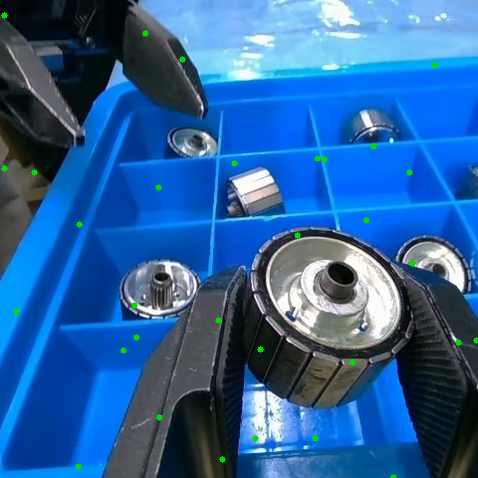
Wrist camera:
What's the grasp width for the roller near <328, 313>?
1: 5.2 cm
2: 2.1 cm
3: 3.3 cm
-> 3
